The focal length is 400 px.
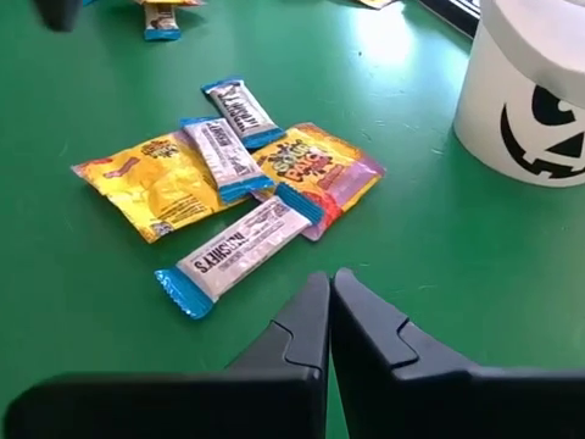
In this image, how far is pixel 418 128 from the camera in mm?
310

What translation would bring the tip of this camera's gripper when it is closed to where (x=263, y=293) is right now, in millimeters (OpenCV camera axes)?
(-26, 18, 92)

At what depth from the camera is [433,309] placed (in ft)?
0.660

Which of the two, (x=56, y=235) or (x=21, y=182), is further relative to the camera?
(x=21, y=182)

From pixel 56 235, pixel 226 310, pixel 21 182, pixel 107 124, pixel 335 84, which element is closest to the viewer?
pixel 226 310

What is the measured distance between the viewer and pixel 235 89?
311 millimetres

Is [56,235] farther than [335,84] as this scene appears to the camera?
No

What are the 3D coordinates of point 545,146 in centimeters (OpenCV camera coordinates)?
(16.1, -4.6, 24.9)

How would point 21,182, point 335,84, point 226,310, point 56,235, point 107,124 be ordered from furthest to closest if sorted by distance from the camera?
1. point 335,84
2. point 107,124
3. point 21,182
4. point 56,235
5. point 226,310

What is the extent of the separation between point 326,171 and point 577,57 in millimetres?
148

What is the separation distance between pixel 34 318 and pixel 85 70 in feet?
0.770

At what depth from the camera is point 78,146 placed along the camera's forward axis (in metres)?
0.266

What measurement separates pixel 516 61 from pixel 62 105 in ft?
1.017

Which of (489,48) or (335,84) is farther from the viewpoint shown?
(335,84)

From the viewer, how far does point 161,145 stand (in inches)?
10.17

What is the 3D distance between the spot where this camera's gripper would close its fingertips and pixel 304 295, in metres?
0.025

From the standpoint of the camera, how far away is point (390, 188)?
10.25 inches

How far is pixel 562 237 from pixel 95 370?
0.876 feet

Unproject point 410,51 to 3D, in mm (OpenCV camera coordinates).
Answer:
(120, -171, 402)

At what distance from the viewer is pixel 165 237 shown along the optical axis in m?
0.219

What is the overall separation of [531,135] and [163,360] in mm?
249

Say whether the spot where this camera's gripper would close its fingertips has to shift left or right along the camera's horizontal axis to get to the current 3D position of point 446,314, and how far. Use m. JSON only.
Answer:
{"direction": "right", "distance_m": 0.067}

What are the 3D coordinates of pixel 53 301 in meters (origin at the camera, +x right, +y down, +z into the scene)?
(-0.114, 0.039, 0.188)

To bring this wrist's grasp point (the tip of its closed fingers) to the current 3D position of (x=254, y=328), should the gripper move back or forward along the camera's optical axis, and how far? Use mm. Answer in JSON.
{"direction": "forward", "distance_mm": 78}

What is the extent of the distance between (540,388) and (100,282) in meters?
0.202

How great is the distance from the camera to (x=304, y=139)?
0.278 m

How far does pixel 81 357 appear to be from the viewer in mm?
172
